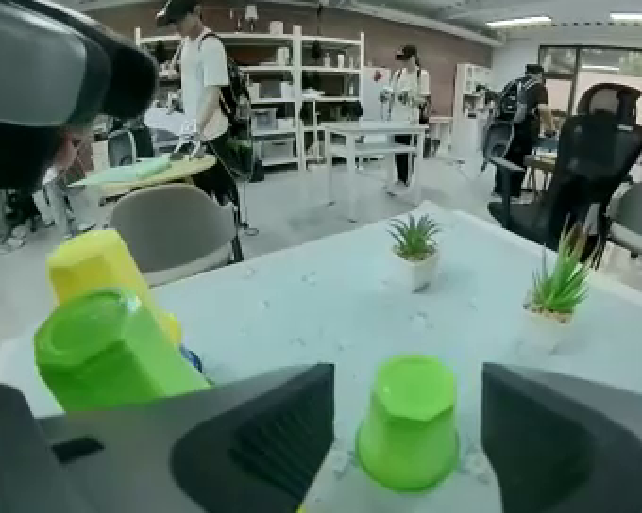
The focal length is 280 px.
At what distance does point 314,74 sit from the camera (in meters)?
3.650

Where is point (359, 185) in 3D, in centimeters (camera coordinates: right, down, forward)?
(44.7, -85.7, 336.8)

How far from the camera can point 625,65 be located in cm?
227.6

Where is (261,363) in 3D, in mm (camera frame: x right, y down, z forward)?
(-59, 101, 275)

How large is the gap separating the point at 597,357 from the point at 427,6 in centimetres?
579.4

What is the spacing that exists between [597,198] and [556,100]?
16.998 feet

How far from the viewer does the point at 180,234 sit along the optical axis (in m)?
0.889

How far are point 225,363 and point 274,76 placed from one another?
4.254 m

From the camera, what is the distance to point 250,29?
3180mm

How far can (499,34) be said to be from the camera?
12.988 ft

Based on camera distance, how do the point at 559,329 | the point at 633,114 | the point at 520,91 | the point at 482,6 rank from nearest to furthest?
the point at 559,329 → the point at 633,114 → the point at 520,91 → the point at 482,6

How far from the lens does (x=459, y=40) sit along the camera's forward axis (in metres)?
4.047

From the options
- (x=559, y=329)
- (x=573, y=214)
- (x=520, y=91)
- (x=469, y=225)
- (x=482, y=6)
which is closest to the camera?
(x=559, y=329)

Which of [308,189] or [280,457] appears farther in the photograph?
[308,189]

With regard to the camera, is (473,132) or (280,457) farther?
(473,132)

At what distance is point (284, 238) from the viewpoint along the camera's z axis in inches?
91.83

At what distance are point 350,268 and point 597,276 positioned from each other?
0.371 meters

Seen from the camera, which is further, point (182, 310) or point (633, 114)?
point (633, 114)

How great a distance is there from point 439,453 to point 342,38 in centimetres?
488.7

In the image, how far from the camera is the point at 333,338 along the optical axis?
0.291m

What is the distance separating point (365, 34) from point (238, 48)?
1.952m

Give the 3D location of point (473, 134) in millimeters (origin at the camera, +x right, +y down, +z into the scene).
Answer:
(2906, -2423, 4715)

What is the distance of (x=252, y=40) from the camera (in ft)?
10.477
